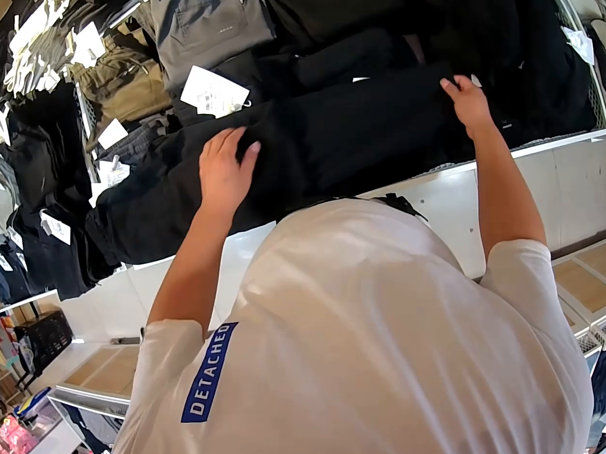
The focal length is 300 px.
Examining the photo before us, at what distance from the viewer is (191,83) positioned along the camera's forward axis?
491 millimetres

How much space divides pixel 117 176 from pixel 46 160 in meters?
0.289

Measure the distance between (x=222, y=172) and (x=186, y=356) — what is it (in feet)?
0.939

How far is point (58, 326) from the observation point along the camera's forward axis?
1.749 m

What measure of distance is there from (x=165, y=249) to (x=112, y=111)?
1.468 ft

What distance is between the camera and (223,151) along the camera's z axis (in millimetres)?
470

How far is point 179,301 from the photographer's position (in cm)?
39.7

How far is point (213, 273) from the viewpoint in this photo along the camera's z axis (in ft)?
1.495

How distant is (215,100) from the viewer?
51.4 cm

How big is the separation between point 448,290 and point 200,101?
51.8 cm

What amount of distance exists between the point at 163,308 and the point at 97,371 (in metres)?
1.602

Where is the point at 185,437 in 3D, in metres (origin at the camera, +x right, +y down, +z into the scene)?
(-0.093, 0.176, 0.187)

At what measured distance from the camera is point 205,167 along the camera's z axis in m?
0.484

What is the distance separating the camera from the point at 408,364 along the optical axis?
7.92 inches

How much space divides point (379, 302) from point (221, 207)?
0.294 m

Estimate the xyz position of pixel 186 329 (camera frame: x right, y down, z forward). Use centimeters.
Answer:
(-16.1, 14.4, 37.6)

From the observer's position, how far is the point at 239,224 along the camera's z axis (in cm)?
61.6

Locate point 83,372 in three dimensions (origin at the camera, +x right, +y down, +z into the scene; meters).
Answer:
(-1.388, 0.936, 1.352)
